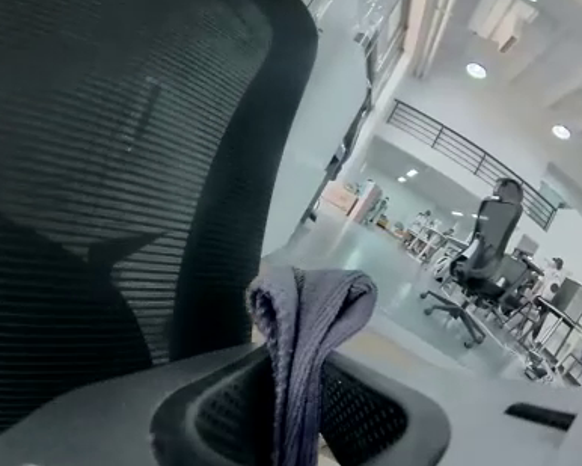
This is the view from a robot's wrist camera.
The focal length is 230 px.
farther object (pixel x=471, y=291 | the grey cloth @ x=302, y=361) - pixel x=471, y=291
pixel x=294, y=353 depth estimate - 3.5 inches
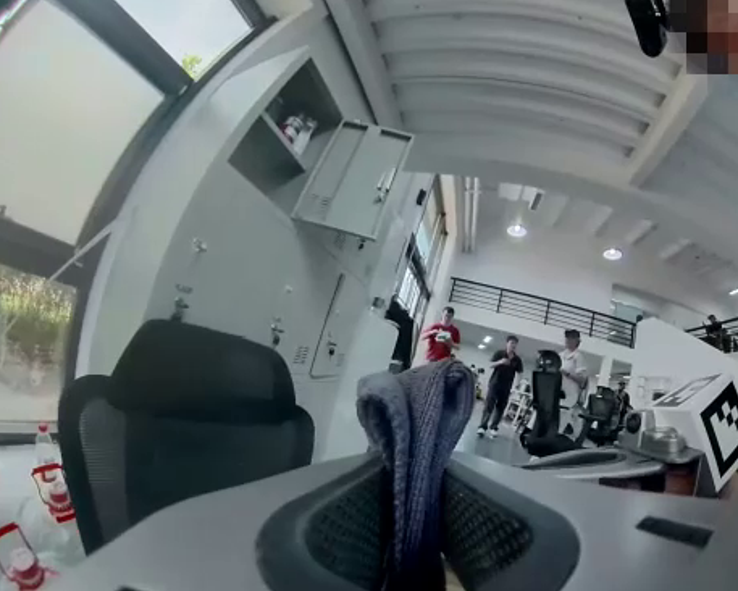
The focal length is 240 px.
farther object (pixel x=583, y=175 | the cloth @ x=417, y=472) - pixel x=583, y=175
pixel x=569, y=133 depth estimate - 53.0 inches
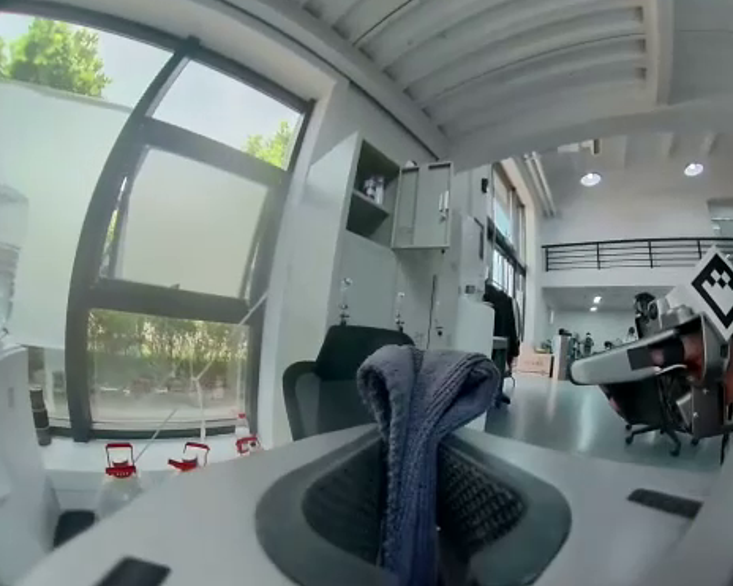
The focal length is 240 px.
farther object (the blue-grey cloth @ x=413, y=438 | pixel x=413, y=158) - pixel x=413, y=158
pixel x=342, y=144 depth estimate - 40.9 inches
